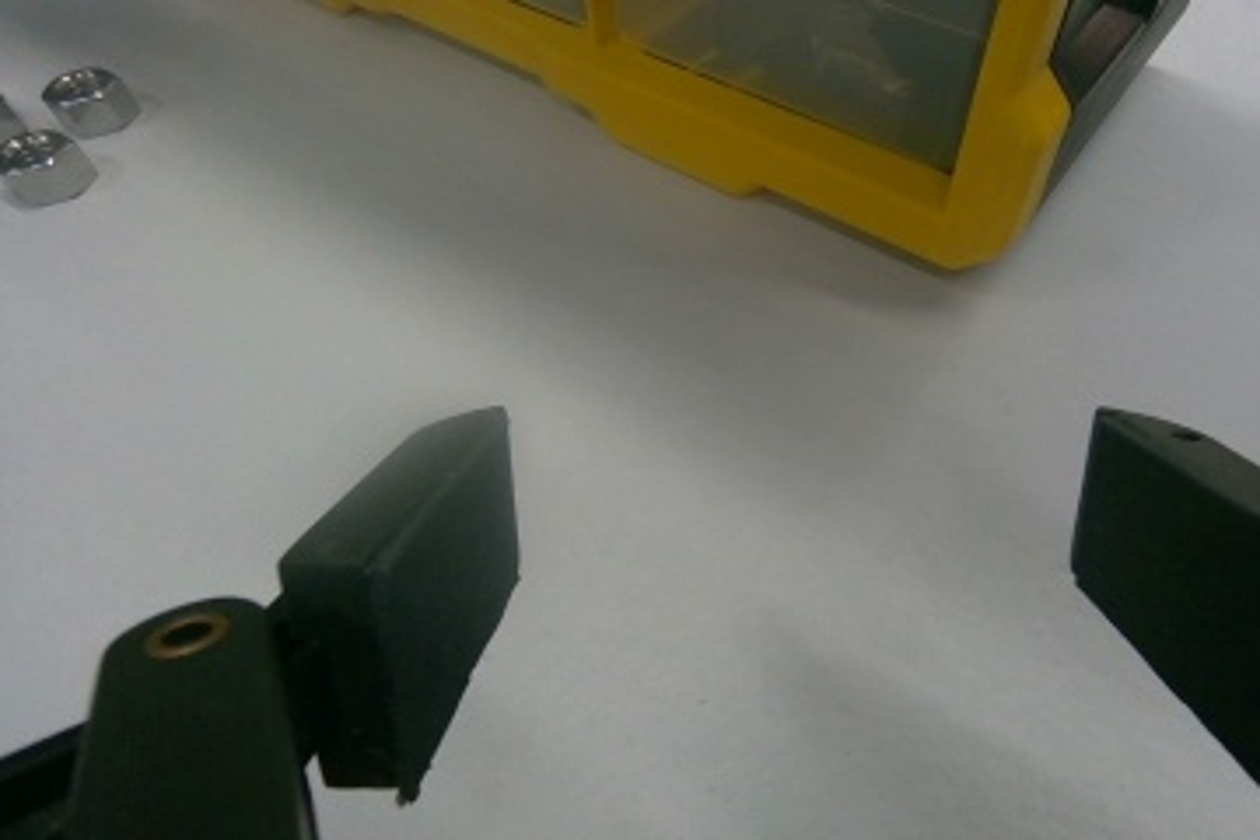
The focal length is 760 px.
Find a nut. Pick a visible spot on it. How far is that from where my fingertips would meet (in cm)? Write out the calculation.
Where the fingertips would meet: at (783, 463), depth ≈ 11.2 cm
Nut: at (89, 96), depth ≈ 24.2 cm
Forward = object depth - fingertip depth = 24.2 - 11.2 = 13.0 cm
Right of the fingertips ≈ -21.2 cm
Down from the fingertips ≈ -11.0 cm
Distance = √(forward² + right² + down²) = √(13.0² + (-21.2)² + (-11.0)²) = 27.2 cm
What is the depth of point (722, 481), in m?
0.171
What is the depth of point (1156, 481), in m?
0.084
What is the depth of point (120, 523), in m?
0.165
